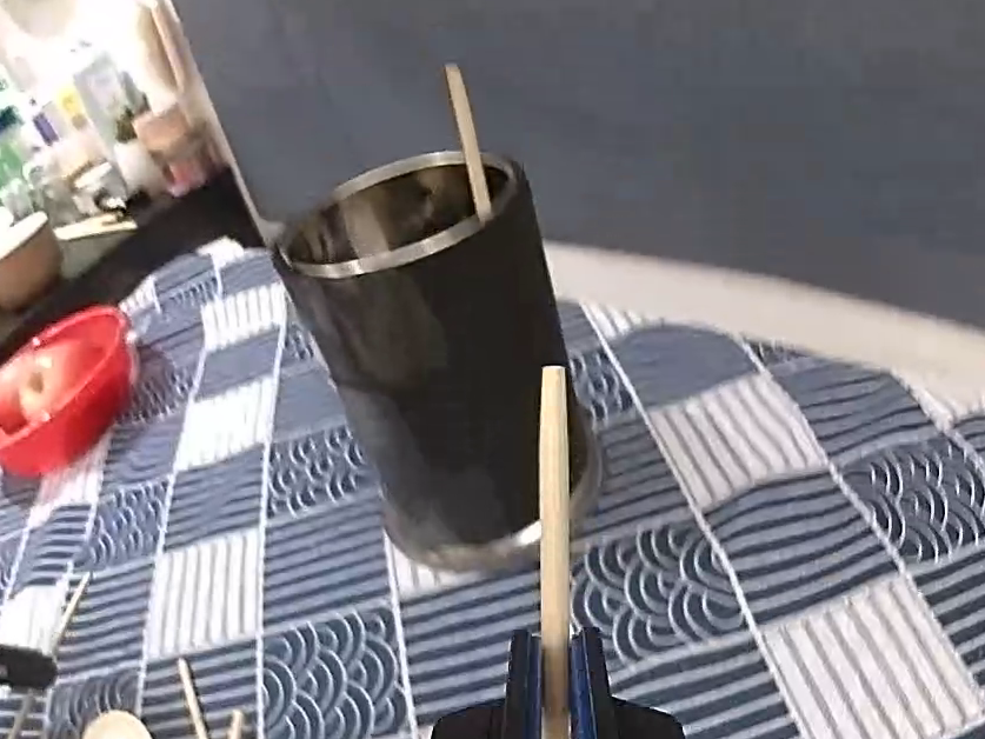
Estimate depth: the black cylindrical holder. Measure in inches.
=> 9.6
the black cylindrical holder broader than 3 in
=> Yes
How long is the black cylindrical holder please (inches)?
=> 7.5
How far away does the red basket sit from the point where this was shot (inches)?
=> 17.4
